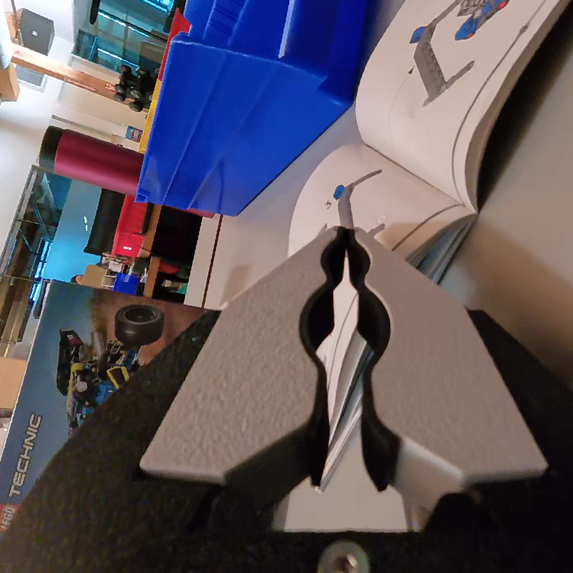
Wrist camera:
Please compare the spot at [358, 396] and the spot at [512, 402] and say which is nearer to the camera.
Answer:
the spot at [512, 402]
The spot at [479, 559] and the spot at [319, 416]: how much farther off is the second one?
Answer:
0.025 m
How far away from the viewer does the spot at [527, 414] sit?
Answer:
0.068 m
What is the direct line distance between the spot at [250, 432] and the spot at [358, 396]?
Answer:
0.112 m
Tell me which of the spot at [250, 432] and the spot at [245, 281] is more distant from the lens.
Answer:
the spot at [245, 281]
